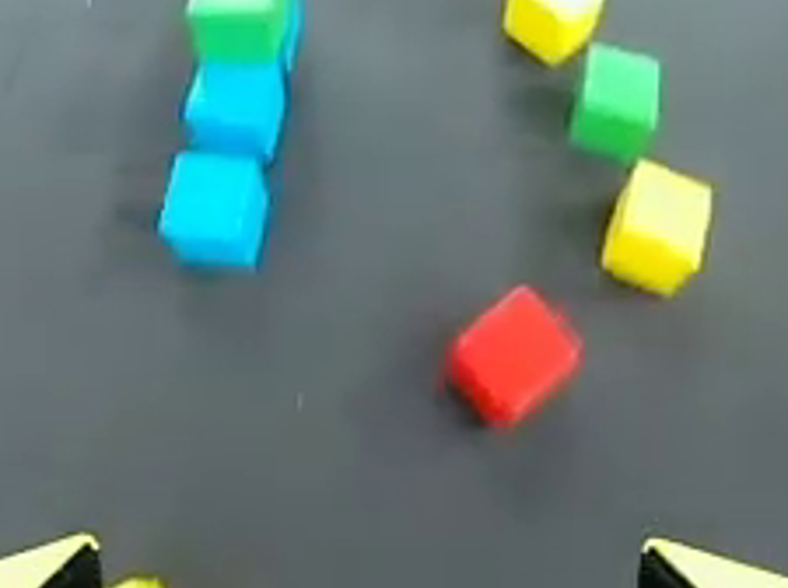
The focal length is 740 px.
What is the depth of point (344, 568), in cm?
23.5
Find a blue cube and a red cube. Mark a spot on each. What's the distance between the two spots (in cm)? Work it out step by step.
Blue cube: pixel (218, 197), depth ≈ 25.4 cm
Red cube: pixel (516, 355), depth ≈ 23.2 cm
Gap across the image ≈ 11.3 cm
Depth gap = 25.4 - 23.2 = 2.2 cm
Straight-line distance = √(gap across the image² + depth gap²) = √(11.3² + 2.2²) = 11.5 cm
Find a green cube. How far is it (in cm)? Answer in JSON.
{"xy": [618, 106], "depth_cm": 26.4}
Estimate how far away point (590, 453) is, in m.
0.247
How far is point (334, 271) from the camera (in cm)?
27.3
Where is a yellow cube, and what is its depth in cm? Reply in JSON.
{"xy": [656, 239], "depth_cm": 24.4}
